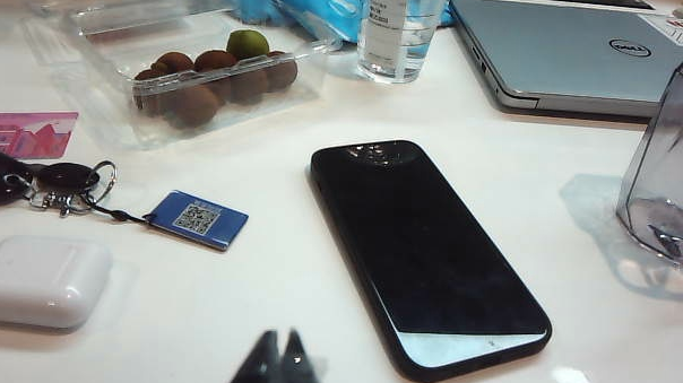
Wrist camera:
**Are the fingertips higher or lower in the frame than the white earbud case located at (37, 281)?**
lower

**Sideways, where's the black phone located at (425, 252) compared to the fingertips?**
right 0.059 m

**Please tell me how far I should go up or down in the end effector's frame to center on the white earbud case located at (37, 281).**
down 0.084 m

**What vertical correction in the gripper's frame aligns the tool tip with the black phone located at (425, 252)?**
down 0.106 m

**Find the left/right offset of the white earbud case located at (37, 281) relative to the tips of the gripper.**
left 0.121 m

